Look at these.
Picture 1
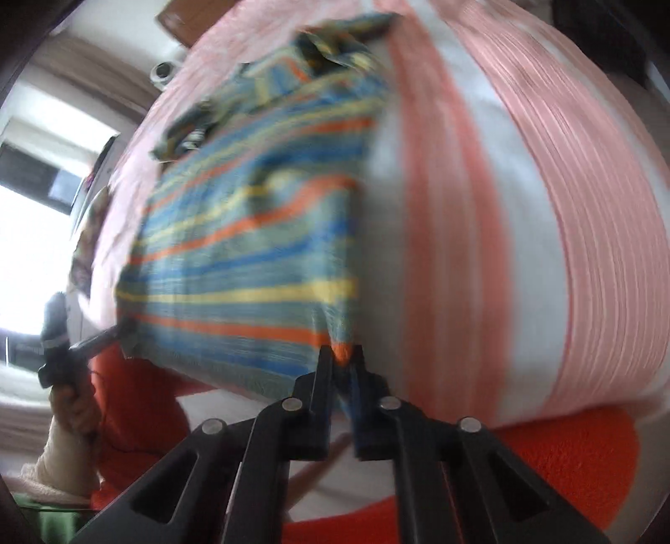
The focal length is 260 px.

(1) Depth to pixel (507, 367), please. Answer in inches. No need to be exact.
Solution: 4
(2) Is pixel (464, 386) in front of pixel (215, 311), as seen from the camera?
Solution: yes
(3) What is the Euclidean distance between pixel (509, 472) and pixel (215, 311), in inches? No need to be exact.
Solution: 7
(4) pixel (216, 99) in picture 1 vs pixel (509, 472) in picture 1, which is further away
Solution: pixel (216, 99) in picture 1
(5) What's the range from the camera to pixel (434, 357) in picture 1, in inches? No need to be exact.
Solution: 4
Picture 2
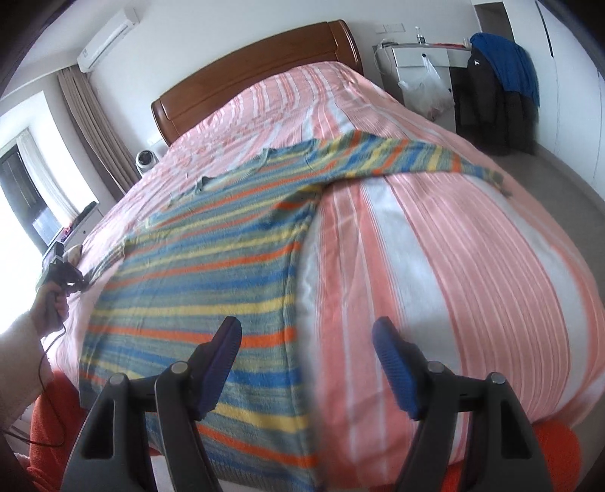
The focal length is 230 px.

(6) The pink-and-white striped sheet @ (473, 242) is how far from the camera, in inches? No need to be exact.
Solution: 5
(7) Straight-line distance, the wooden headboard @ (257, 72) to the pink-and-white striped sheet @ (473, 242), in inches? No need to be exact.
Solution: 74
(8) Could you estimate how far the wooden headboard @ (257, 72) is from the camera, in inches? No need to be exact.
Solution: 51
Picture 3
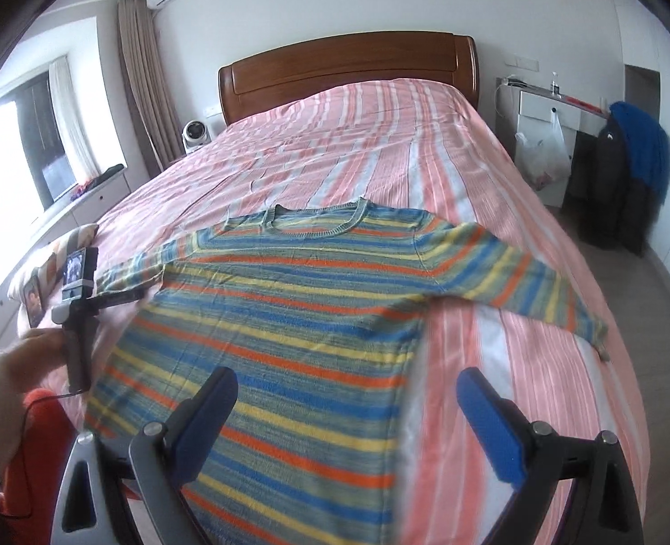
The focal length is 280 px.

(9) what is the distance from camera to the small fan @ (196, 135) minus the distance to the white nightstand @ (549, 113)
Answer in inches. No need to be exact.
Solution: 41
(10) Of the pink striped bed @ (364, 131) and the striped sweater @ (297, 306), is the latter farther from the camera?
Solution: no
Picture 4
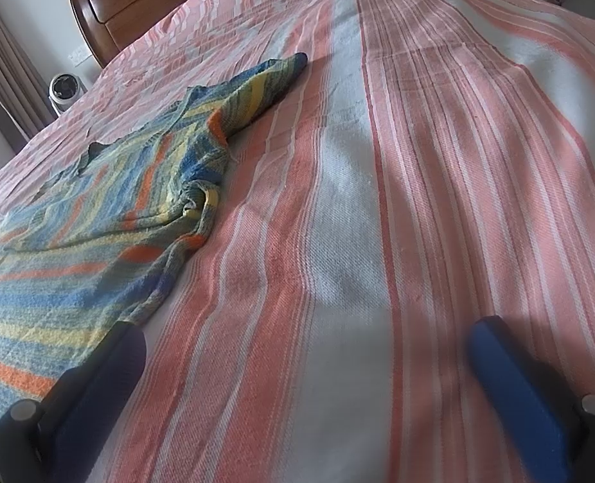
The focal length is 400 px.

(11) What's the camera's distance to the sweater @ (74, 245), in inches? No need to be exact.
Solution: 9
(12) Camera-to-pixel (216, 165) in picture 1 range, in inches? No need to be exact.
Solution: 9
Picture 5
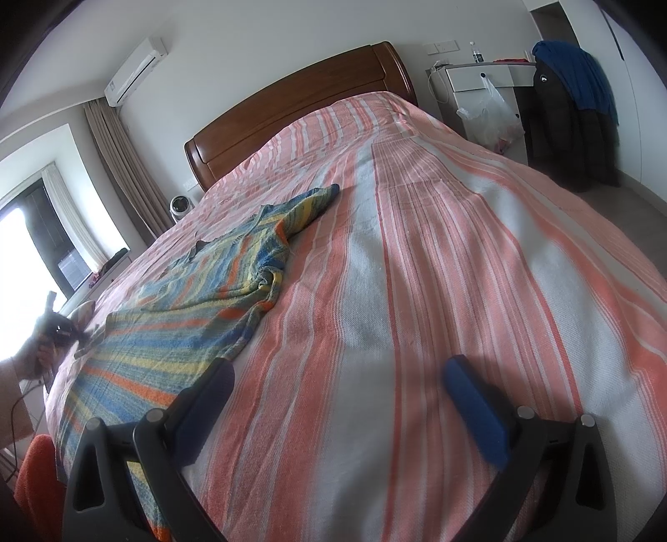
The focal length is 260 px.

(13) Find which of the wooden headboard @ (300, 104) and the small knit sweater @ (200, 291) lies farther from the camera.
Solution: wooden headboard
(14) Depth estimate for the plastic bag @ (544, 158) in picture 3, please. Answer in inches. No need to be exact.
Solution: 41
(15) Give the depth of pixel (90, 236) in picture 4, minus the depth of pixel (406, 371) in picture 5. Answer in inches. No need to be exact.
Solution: 5
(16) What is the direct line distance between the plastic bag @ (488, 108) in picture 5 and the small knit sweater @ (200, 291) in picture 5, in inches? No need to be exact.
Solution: 57
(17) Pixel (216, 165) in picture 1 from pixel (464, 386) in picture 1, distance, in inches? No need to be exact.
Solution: 11
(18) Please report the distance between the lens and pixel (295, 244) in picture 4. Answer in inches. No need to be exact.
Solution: 6
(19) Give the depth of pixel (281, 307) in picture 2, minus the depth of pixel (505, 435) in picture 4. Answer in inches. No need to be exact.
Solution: 3
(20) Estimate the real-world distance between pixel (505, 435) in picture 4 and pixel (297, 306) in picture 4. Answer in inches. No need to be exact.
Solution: 3
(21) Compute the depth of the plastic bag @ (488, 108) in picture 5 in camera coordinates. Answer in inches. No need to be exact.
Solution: 35
